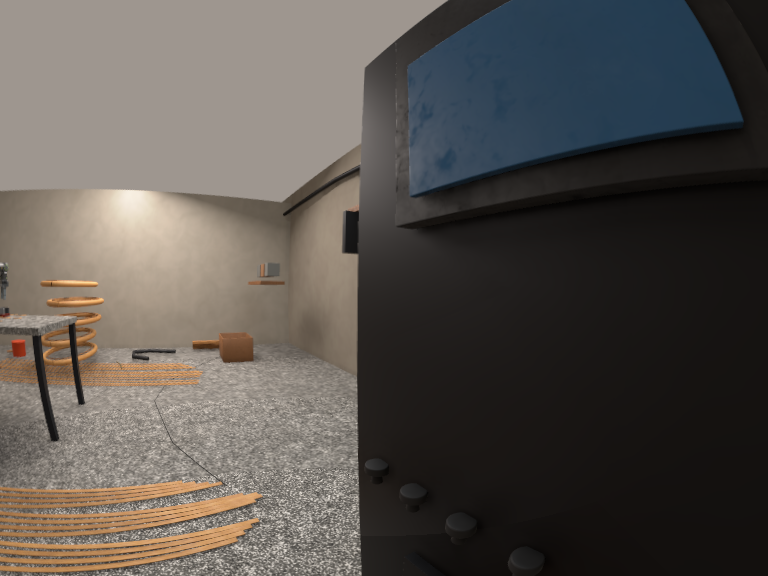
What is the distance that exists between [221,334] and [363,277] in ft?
14.619

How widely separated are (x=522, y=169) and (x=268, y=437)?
2.249 m

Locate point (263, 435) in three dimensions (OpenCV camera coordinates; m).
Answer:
(-0.866, 1.060, 1.987)

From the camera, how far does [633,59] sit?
0.194 metres

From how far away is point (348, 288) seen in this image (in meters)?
3.873

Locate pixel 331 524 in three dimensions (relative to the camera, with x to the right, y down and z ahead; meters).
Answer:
(-0.237, 1.067, 1.133)

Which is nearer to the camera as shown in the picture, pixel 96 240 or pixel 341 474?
pixel 341 474

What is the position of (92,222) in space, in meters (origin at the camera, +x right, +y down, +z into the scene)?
(-4.908, -1.103, 3.622)

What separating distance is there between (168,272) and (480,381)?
5.583 metres

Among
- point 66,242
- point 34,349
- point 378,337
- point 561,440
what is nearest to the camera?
point 561,440

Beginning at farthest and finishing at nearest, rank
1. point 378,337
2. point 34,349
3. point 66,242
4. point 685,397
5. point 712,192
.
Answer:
point 66,242 → point 34,349 → point 378,337 → point 685,397 → point 712,192

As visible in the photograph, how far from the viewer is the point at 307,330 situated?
499.7cm

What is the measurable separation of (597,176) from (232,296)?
5.737 m

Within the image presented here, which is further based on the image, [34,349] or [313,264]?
[313,264]

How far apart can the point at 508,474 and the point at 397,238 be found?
1.550 ft

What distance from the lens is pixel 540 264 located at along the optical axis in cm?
37.4

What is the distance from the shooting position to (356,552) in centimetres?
95.8

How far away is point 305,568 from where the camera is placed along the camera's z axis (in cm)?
83.8

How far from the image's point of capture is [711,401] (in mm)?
182

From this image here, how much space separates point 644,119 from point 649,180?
0.205 feet

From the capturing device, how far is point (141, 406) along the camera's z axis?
206.8 centimetres

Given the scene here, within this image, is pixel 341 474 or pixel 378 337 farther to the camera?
pixel 341 474

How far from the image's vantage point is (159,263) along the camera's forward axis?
4406mm
